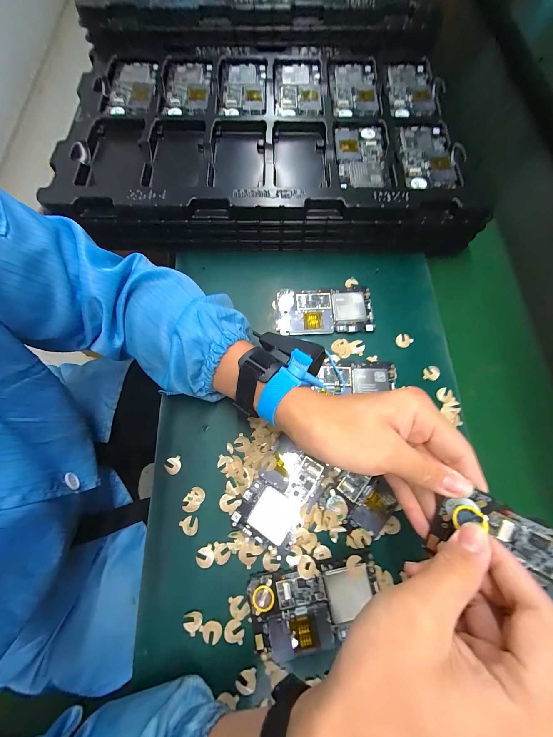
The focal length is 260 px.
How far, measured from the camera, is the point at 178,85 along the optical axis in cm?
40.0

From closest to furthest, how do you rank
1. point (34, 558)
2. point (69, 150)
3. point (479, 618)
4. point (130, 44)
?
1. point (479, 618)
2. point (34, 558)
3. point (69, 150)
4. point (130, 44)

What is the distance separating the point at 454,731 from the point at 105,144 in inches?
25.03

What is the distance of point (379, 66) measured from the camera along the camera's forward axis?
1.399ft

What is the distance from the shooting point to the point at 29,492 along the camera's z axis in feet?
0.708

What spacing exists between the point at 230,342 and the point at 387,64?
548mm

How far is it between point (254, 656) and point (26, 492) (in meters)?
0.245

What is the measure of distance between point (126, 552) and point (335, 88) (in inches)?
30.85

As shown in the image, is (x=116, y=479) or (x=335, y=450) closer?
(x=335, y=450)

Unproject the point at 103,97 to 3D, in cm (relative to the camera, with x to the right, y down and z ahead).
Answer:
(-25.5, -40.0, 38.4)

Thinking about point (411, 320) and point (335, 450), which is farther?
point (411, 320)

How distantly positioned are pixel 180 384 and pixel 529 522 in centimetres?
28.6

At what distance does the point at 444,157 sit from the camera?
34.9 centimetres

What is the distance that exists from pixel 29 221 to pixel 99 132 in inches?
10.50

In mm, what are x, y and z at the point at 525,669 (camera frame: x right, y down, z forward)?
(109, 132, 114)

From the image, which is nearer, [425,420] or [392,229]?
[425,420]

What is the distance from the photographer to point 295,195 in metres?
0.324

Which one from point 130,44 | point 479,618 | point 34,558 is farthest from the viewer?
point 130,44

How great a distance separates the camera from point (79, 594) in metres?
0.351

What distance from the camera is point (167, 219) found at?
0.331m

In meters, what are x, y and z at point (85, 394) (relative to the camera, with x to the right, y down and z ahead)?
(-0.309, 0.042, 0.420)

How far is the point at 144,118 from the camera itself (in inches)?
14.38

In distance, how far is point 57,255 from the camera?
0.229m
